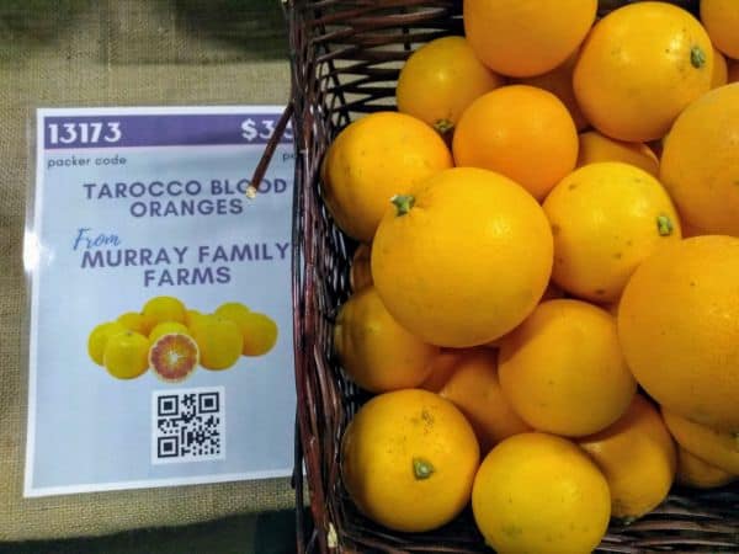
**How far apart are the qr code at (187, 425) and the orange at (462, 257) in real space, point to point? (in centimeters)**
About 28.4 cm.

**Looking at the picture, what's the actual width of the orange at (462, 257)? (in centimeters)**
About 9.2 cm.

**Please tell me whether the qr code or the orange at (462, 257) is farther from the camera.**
The qr code.

